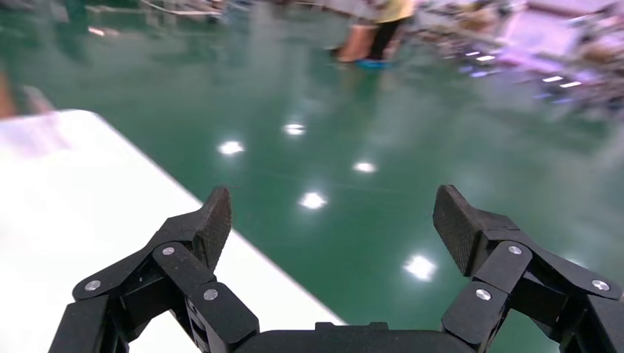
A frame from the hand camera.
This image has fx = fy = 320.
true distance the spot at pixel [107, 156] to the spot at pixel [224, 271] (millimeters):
431
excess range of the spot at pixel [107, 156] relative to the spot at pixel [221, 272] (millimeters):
201
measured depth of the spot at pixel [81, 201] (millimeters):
620
